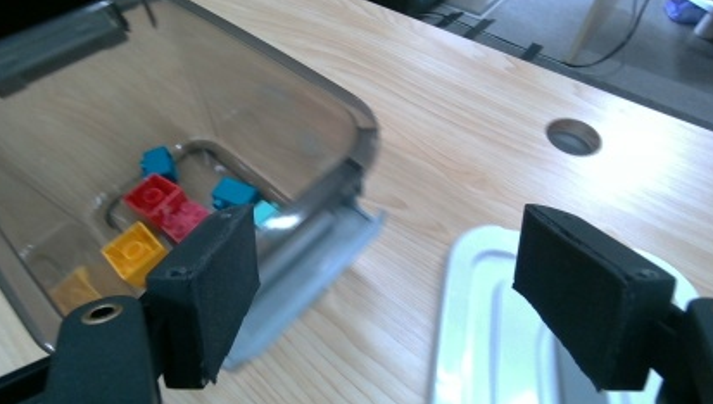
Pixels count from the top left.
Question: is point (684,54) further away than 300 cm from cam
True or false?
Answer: false

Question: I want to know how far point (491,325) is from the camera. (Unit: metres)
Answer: 0.245 m

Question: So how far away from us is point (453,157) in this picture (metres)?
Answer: 0.339 m

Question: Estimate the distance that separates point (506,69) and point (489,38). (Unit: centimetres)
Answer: 132.6 cm

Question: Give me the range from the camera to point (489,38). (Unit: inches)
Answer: 61.5 in

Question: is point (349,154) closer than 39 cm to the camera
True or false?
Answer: true

